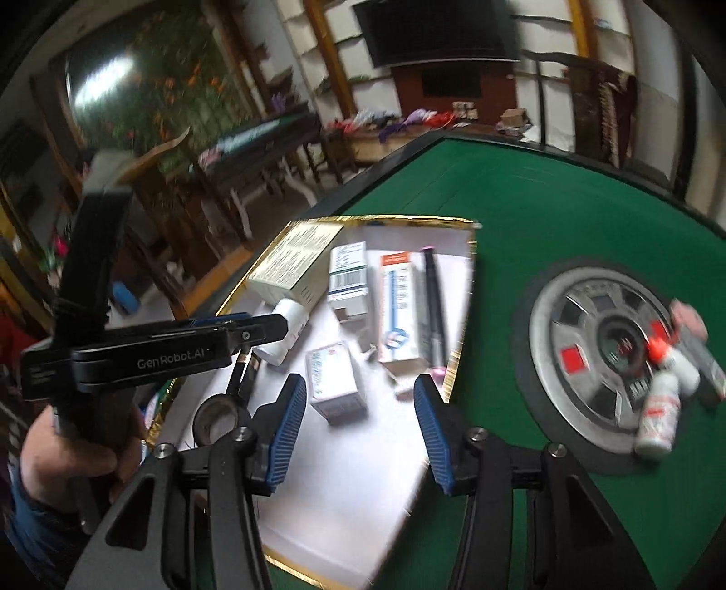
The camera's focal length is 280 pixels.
more distant of pixel <381, 546> / the round black-framed lens near <220, 415>	the round black-framed lens near <220, 415>
spatial distance pixel <511, 144> to the grey disc near <586, 359>	47.5 cm
pixel <299, 81> vs the grey disc near <586, 359> nearer	the grey disc near <586, 359>
depth to the small white box near <334, 381>	17.8 cm
the round black-framed lens near <220, 415> distance from the small white box near <334, 381>	10.3 cm
sensor-to-pixel <511, 144> distance	43.2 cm
pixel <311, 251> vs pixel <363, 518> farther	pixel <311, 251>
farthest of pixel <373, 124> and pixel <276, 136>	pixel <373, 124>
